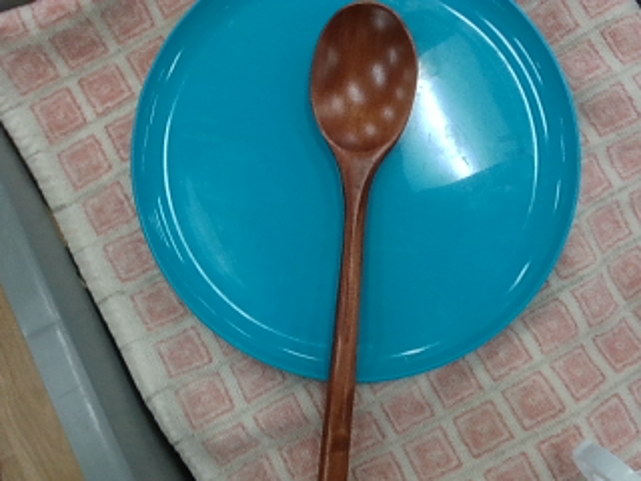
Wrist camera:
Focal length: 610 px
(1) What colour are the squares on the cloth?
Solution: Pink
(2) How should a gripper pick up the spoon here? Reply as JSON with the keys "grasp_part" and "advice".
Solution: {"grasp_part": "handle", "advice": "Close the fingers across the narrow handle and lift gently straight up so that what lies beneath isn't dragged along."}
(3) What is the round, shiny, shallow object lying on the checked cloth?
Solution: A plate
(4) How far into the scene is the spoon at 357,181, counting from the camera?
Solution: 24.0 cm.
(5) Camera-to-plate at 241,201 range?
Solution: 24.8 cm.
